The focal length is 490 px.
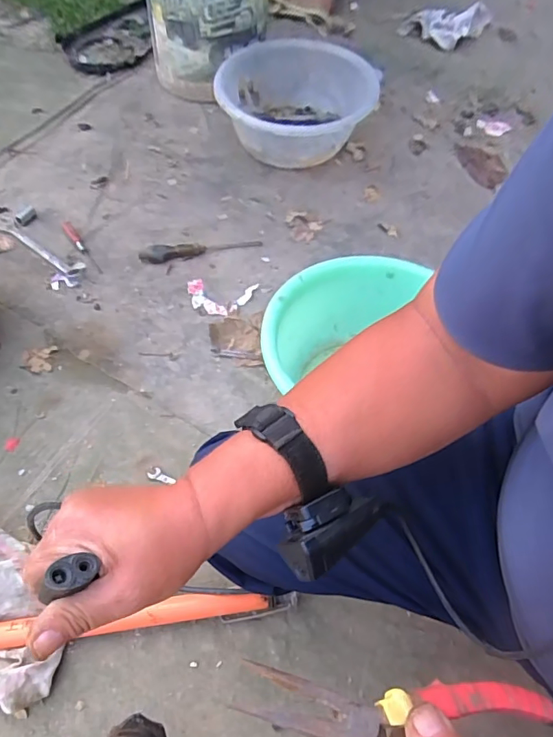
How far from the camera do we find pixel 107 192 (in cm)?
113.6

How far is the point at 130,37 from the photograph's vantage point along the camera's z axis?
1509 millimetres

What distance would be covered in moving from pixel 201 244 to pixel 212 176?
212 millimetres

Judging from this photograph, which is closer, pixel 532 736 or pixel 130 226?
pixel 532 736

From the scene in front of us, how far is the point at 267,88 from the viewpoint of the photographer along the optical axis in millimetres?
1301

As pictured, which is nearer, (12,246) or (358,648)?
(358,648)

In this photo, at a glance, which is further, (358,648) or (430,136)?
(430,136)

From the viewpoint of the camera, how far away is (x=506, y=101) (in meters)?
1.401

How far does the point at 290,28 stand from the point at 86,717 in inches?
65.01

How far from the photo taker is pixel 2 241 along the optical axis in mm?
1015

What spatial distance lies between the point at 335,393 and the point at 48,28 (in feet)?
5.285

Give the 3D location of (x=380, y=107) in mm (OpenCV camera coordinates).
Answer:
(219, -535, 1351)

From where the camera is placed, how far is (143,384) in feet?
2.707

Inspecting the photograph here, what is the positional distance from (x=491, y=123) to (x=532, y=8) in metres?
0.338

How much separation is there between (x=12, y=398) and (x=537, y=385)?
75.0cm

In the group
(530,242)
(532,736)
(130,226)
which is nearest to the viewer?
(530,242)

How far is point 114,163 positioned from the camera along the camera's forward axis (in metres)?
1.189

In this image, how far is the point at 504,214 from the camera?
270 millimetres

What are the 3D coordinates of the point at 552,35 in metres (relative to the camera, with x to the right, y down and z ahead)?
(0.622, -0.704, 1.472)

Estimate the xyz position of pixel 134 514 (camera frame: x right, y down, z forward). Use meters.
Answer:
(-0.081, 0.085, 0.257)

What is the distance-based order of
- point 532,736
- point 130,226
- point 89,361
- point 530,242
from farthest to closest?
point 130,226
point 89,361
point 532,736
point 530,242

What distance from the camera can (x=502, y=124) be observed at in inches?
52.70

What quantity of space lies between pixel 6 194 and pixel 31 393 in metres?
0.517
